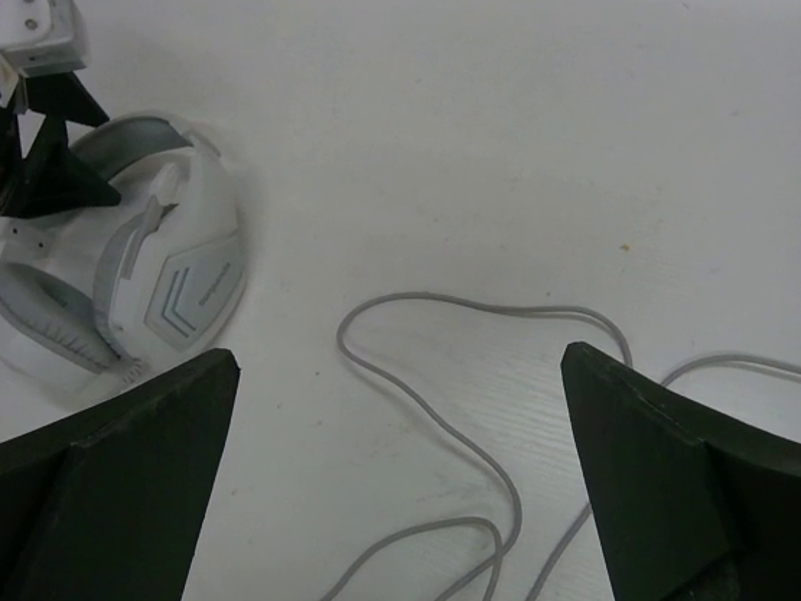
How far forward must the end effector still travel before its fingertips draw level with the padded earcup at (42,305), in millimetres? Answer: Close to 134 millimetres.
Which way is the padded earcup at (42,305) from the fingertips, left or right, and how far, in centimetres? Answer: It's 22.6 centimetres to the left.
